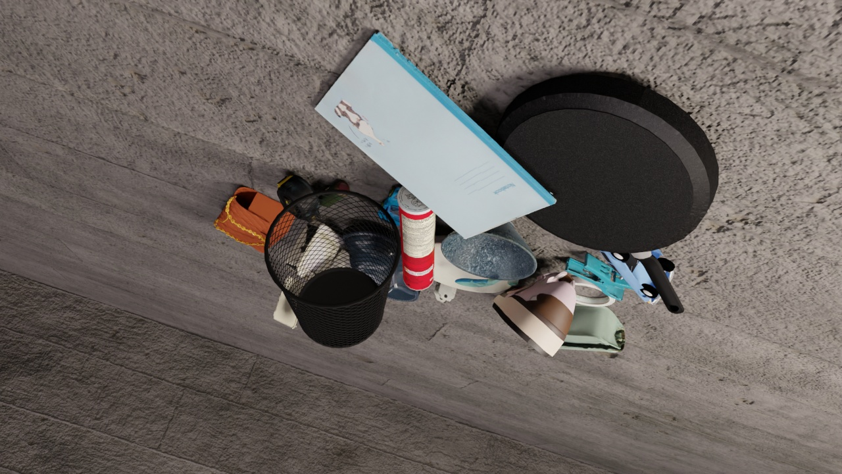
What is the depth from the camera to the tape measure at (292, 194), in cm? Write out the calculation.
Edge pixels: (280, 180), (318, 214)
Actual size across the line of sight ≈ 7.7 cm
Size in pixels = sqrt((318 - 280)^2 + (214 - 180)^2) = 51 px
Focal length ≈ 600 px
Distance = focal length * actual size / size in pixels = 600 * 7.7 / 51 = 90.6 cm
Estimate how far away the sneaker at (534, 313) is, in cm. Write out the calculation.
Edge pixels: (550, 273), (550, 356)
Actual size across the line of sight ≈ 13.5 cm
Size in pixels = 356 - 273 = 83 px
Distance = focal length * actual size / size in pixels = 600 * 13.5 / 83 = 97.6 cm
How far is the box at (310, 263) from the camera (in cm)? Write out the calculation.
Edge pixels: (333, 230), (281, 322)
Actual size across the line of sight ≈ 18.7 cm
Size in pixels = sqrt((333 - 281)^2 + (322 - 230)^2) = 106 px
Distance = focal length * actual size / size in pixels = 600 * 18.7 / 106 = 105.8 cm
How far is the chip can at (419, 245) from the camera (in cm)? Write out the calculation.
Edge pixels: (409, 190), (416, 290)
Actual size across the line of sight ≈ 14.6 cm
Size in pixels = sqrt((416 - 409)^2 + (290 - 190)^2) = 100 px
Distance = focal length * actual size / size in pixels = 600 * 14.6 / 100 = 87.6 cm
